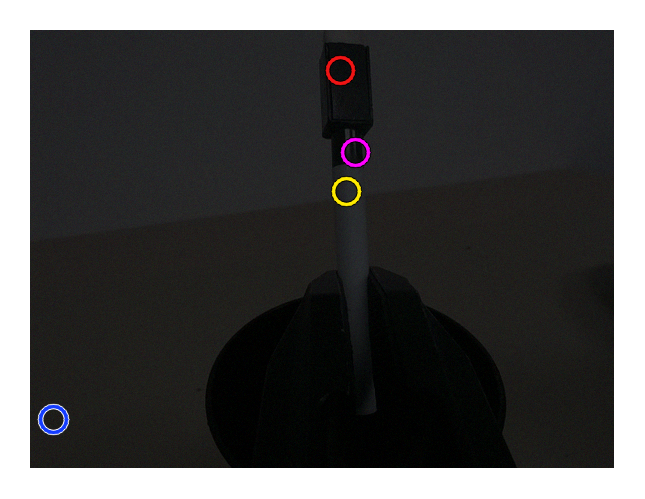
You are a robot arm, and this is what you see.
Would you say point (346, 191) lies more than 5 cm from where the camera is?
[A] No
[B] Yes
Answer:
[B]
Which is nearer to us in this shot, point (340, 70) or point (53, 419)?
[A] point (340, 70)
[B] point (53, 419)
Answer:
[A]
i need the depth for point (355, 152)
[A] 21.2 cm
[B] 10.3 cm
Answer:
[B]
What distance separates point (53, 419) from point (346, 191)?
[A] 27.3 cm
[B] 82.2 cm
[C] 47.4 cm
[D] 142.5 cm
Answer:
[A]
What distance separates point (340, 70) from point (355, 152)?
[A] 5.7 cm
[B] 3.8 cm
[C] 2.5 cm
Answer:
[C]
